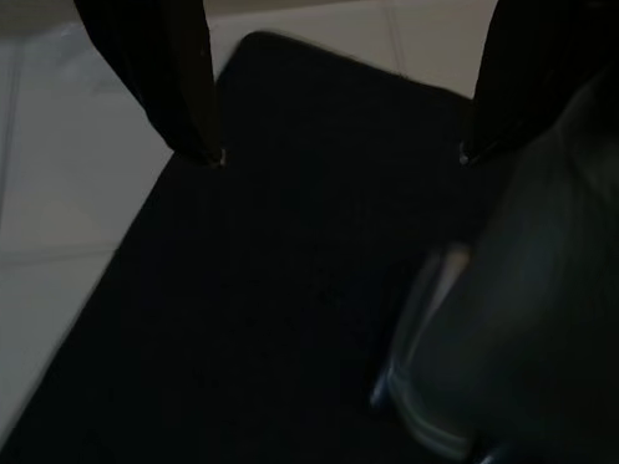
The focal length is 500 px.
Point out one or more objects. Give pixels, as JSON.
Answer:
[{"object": "black mat", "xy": [250, 320]}]

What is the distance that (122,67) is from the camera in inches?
3.08

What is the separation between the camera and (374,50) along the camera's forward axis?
2.604ft

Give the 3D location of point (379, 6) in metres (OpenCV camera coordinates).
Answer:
(0.118, -0.379, 0.824)

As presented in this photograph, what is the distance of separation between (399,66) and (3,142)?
0.620 meters

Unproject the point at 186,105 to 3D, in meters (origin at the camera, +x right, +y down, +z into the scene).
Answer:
(-0.022, -0.023, 0.088)

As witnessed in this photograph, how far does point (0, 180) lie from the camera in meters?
0.696

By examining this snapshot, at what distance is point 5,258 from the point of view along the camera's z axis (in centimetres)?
63.8

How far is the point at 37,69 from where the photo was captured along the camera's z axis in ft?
2.560

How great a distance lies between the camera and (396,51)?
0.795 meters

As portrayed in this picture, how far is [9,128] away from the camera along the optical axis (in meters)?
0.737

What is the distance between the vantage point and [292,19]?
81.0 cm
